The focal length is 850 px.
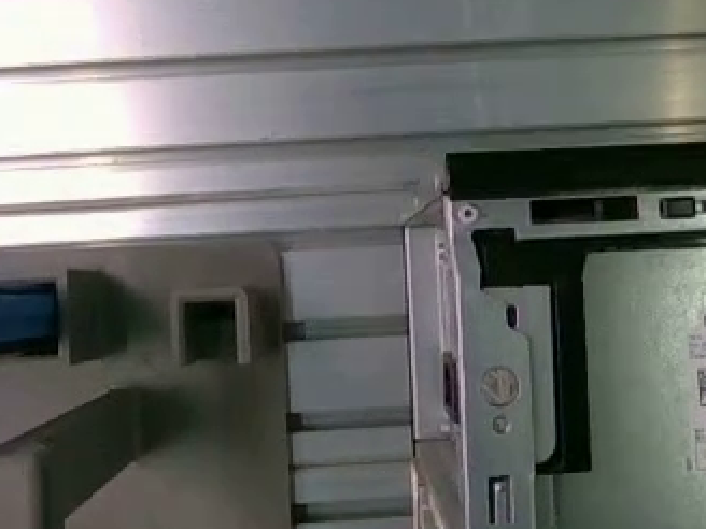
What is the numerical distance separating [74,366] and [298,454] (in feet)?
0.34

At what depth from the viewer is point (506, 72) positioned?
37.7cm

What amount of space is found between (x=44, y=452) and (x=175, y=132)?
0.18m

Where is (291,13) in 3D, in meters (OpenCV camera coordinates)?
(-0.027, -0.112, 0.377)

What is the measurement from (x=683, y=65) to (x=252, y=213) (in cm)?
20.4

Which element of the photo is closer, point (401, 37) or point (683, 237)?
point (683, 237)

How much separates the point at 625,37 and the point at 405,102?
0.10 metres

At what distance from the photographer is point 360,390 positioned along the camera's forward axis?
37.5cm

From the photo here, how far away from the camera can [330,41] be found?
14.85 inches

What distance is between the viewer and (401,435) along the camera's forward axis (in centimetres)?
37.5

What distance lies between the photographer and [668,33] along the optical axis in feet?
1.24

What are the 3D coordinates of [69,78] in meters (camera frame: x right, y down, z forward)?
(-0.126, -0.083, 0.378)

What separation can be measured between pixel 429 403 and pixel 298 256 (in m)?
0.09

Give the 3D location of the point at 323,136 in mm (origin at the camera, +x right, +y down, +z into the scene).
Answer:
(-13, -57, 377)

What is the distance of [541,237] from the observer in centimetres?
20.8

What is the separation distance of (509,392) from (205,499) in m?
0.21

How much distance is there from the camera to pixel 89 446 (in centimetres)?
29.6

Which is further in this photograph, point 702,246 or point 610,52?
point 610,52

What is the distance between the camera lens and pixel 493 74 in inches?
14.86

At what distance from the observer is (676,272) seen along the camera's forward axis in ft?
0.71

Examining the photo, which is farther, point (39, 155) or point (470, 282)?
point (39, 155)
